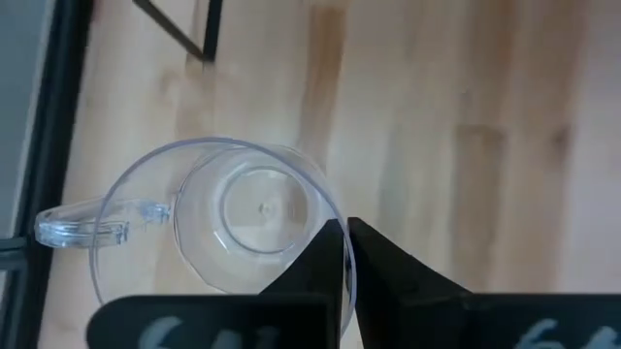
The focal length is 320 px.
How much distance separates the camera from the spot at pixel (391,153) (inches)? 9.4 in, roughly.
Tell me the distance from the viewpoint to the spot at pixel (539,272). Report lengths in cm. Looks like 21.9 cm.
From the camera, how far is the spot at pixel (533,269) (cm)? Somewhere near 22.0 cm.
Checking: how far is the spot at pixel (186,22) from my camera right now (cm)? 26.3 cm or so.
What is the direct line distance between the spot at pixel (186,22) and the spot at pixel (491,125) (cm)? They're about 25.8 cm apart.
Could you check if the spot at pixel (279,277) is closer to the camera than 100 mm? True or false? true
